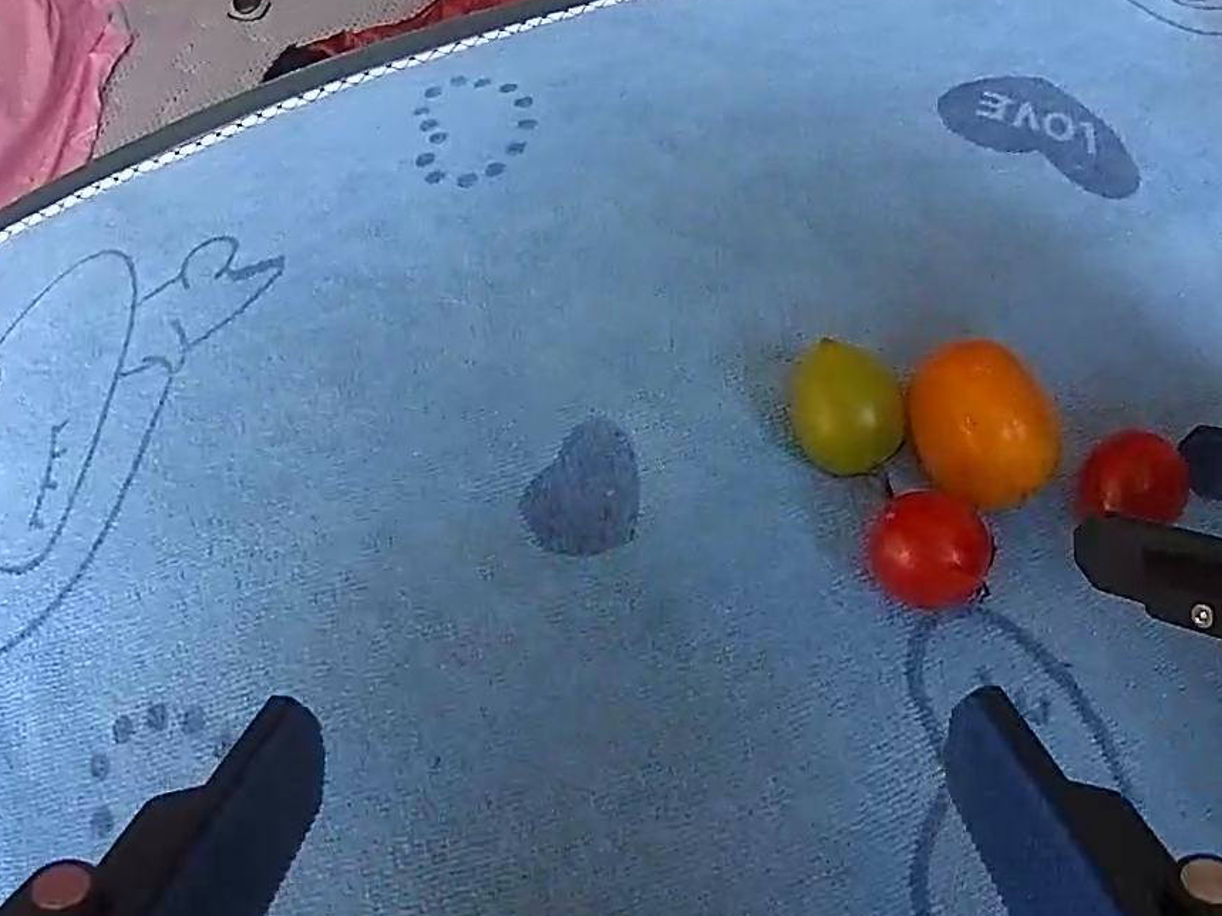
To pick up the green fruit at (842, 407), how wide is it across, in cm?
2.8 cm
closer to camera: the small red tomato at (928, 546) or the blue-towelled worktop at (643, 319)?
the small red tomato
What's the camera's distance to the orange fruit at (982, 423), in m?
0.187 m
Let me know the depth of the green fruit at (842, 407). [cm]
19.8 cm
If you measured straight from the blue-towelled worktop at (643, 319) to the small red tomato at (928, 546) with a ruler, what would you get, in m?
0.105 m
